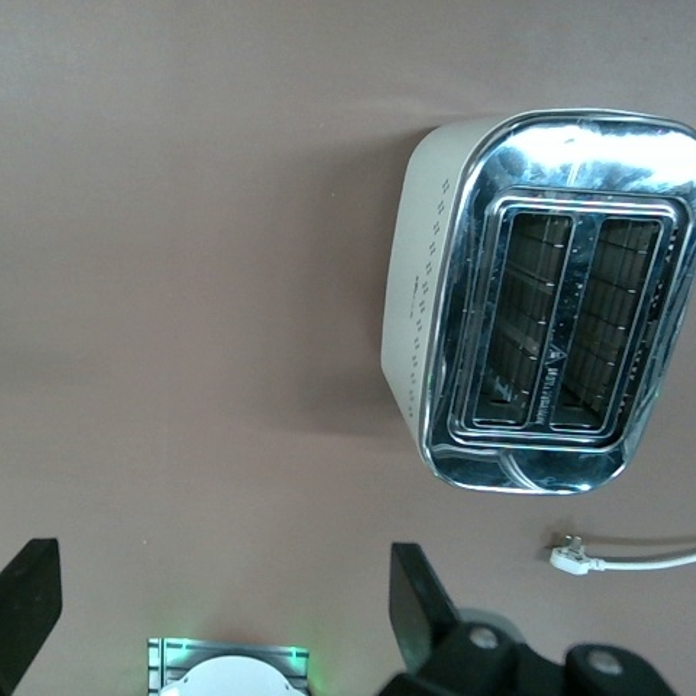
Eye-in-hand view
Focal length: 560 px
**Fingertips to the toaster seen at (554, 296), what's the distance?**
27.6 cm

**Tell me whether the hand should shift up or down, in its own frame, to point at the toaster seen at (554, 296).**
up

